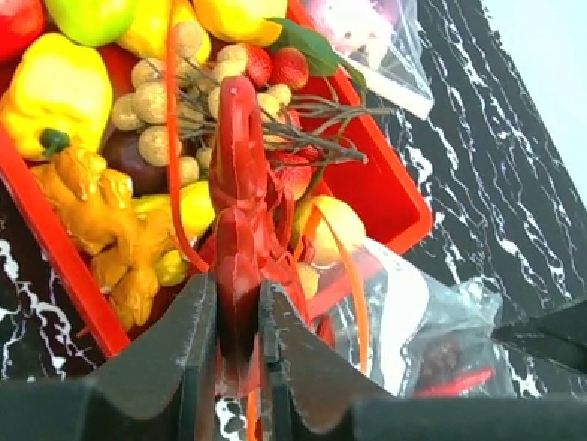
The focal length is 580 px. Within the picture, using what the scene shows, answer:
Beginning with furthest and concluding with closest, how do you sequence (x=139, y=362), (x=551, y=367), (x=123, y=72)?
(x=551, y=367), (x=123, y=72), (x=139, y=362)

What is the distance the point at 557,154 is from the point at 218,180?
2.417 ft

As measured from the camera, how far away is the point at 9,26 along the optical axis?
1.207 ft

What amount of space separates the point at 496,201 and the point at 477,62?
19.8cm

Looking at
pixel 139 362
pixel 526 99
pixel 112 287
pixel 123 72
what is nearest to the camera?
pixel 139 362

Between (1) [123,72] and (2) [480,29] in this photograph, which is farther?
(2) [480,29]

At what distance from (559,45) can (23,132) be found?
732mm

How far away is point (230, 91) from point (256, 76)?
0.319 m

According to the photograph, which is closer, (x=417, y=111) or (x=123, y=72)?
(x=123, y=72)

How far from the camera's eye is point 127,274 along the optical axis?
0.369 m

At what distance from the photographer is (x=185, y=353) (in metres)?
0.093

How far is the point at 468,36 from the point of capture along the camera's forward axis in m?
0.774

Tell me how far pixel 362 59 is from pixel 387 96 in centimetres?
4.5

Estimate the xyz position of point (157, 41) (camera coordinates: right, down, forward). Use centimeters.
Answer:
(-10.6, -13.9, 44.4)

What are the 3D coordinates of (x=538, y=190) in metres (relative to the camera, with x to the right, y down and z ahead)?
(0.298, -0.037, 0.734)

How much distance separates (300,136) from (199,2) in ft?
0.526

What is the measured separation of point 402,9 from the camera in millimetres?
542

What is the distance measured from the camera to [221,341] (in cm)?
13.7

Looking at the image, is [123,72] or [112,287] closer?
[112,287]

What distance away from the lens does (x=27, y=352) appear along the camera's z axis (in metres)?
0.368

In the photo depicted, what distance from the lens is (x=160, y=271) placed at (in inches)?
14.84

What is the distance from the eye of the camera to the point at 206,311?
11.8 centimetres

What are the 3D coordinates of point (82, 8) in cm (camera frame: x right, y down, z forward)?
(-14.1, -14.2, 37.7)
